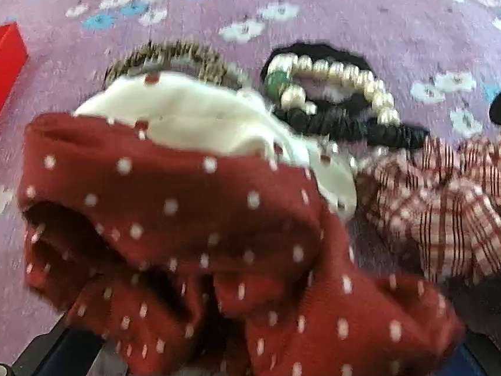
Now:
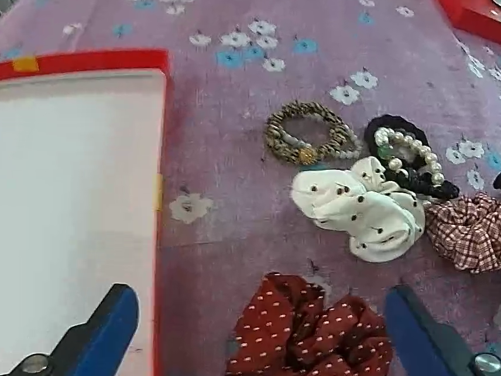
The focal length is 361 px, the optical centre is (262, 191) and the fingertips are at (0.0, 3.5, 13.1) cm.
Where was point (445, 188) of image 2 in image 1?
[398, 131]
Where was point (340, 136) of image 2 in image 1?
[212, 76]
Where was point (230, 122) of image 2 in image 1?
[68, 90]
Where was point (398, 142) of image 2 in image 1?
[319, 78]
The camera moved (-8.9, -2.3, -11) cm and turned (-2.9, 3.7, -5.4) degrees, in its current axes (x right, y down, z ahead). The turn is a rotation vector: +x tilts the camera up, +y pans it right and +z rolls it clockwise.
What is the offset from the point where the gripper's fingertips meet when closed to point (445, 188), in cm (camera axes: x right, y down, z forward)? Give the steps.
In image 1: (398, 131)
Lens distortion: too large to triangulate
Estimated depth: about 24.8 cm
Right of the camera: about 13.8 cm
Down from the camera: about -0.2 cm
Offset = (right, down, depth) - fingertips = (13.8, -0.2, 24.8) - (0.0, 3.5, 13.1) = (13.8, -3.7, 11.7) cm
Between the fingers? no
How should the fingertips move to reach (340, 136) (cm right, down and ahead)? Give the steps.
In image 1: (212, 76)
Lens distortion: small
Corrected for the turn = (212, 76) rotated by (2.9, -3.7, 5.4) degrees = (199, 49)
Disparity in x = 199 - 340 = -141 px
Pixels from centre = 199 - 262 = -63 px
Depth = (focal length * move right - pixels from centre * move ahead) / disparity = (361 * (-8.9) - (-63) * (-11)) / (-141) = (-3212.9 - 693) / (-141) = -3905.9 / (-141) = 27.7 cm
Right of the camera = (x - centre x) * depth / focal length = (340 - 262) * 27.7 / 361 = 6.0 cm
Down from the camera = (y - centre y) * depth / focal length = (136 - 191) * 27.7 / 361 = -4.2 cm
Offset = (right, down, depth) - fingertips = (6.0, -4.2, 27.7) - (0.0, 3.5, 13.1) = (6.0, -7.7, 14.6) cm
Between the fingers? no
